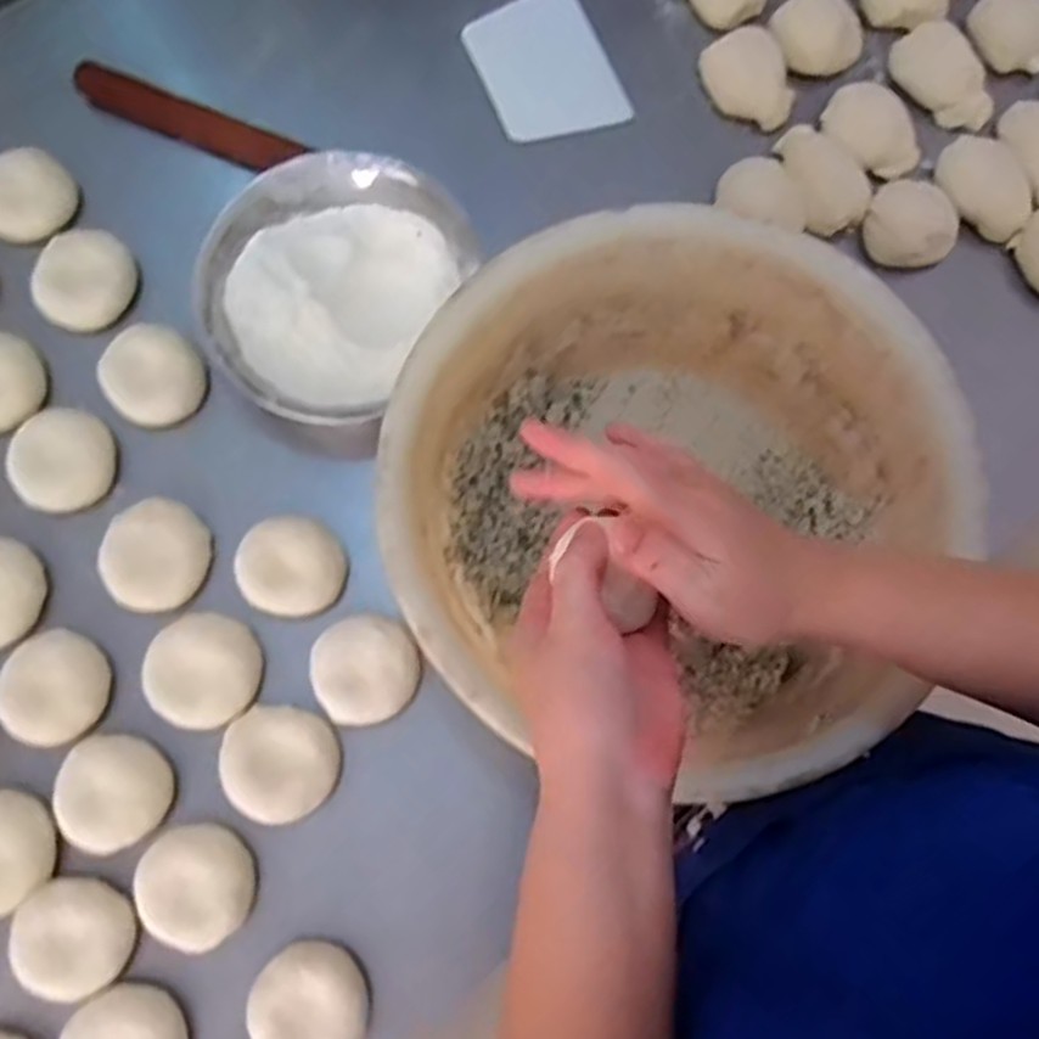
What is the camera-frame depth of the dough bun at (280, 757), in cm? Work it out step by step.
Opposite edges: (217, 764), (341, 764)
Actual size across the line of sight: about 7.8 cm
Size in pixels = 341 - 217 = 124 px
Focal length: about 900 px
Distance from the camera = focal length * actual size / size in pixels = 900 * 7.8 / 124 = 56.6 cm
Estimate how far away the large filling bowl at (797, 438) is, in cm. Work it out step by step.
Opposite edges: (376, 495), (987, 495)
Actual size across the line of sight: about 36.8 cm
Size in pixels = 987 - 376 = 611 px
Distance from the camera = focal length * actual size / size in pixels = 900 * 36.8 / 611 = 54.2 cm
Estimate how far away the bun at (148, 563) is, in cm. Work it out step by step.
Opposite edges: (154, 497), (154, 614)
Actual size across the line of sight: about 7.7 cm
Size in pixels = 614 - 497 = 117 px
Distance from the camera = focal length * actual size / size in pixels = 900 * 7.7 / 117 = 59.2 cm
